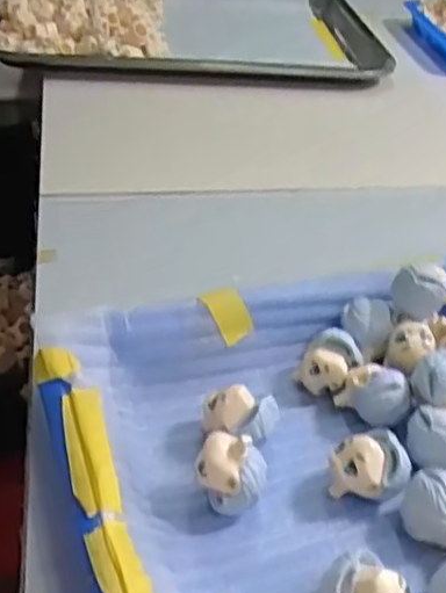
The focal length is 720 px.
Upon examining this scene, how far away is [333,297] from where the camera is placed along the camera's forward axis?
324 mm

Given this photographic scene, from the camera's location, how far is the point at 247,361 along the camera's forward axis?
0.313 metres

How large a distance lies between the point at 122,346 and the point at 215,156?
40.4 cm

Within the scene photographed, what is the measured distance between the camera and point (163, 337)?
302mm

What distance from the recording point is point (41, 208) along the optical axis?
0.426m

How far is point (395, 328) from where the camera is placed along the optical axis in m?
0.305

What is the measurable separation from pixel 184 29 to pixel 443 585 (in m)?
0.664

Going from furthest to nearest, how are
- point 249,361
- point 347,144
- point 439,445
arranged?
point 347,144
point 249,361
point 439,445

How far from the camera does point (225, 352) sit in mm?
309

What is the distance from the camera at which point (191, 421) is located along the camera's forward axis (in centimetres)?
28.9

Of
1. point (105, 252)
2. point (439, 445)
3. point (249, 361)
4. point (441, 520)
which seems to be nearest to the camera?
point (441, 520)

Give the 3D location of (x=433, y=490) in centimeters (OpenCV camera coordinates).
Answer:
(7.1, 6.5, 24.1)

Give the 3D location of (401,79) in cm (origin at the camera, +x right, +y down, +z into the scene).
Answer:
(15.4, -18.7, 61.2)

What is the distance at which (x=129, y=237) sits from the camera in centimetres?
45.7

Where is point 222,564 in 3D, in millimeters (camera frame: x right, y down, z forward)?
(0, 88, 240)

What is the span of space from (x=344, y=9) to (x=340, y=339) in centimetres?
52.4

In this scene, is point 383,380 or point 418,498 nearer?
point 418,498

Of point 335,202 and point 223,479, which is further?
point 335,202

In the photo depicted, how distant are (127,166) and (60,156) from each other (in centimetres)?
5.9

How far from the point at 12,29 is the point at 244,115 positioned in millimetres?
204

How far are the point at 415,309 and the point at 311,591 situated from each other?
13.2 cm

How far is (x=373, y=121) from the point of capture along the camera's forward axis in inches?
25.89

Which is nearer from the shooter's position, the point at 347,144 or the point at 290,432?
the point at 290,432
